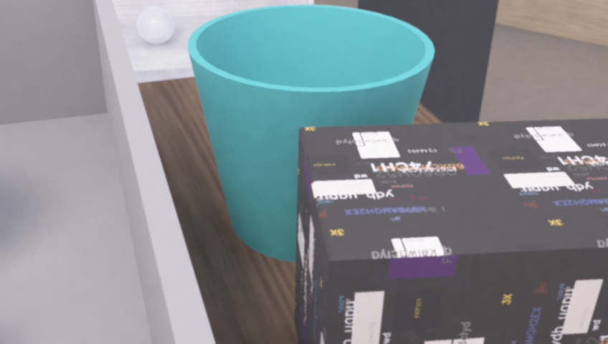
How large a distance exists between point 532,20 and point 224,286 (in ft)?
10.52

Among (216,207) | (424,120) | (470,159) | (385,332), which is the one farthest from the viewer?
(424,120)

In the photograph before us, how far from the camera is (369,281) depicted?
0.506 feet

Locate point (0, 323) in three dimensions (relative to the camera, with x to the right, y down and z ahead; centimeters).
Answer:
(-9.9, 5.0, 23.2)

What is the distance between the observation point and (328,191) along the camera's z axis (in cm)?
17.2

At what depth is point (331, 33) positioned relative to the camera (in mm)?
295

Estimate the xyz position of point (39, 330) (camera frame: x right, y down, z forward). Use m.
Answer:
(-0.086, 0.051, 0.230)

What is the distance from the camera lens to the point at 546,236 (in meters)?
0.16

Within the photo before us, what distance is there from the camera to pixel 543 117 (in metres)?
2.43

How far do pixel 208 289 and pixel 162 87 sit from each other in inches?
7.20

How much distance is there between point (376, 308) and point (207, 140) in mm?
208

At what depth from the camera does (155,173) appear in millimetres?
177

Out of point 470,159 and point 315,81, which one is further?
point 315,81

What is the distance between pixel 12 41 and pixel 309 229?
0.720 feet

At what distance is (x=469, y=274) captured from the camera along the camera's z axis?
0.513ft

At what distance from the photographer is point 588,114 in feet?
8.09

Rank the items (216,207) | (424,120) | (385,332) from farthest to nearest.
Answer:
1. (424,120)
2. (216,207)
3. (385,332)

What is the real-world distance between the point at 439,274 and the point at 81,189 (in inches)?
7.67

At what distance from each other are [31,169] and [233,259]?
0.11m

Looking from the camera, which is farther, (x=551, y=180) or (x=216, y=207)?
(x=216, y=207)

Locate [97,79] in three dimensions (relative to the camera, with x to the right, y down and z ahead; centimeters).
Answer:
(-10.4, -4.7, 35.8)

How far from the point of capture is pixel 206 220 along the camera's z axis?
29.2 centimetres
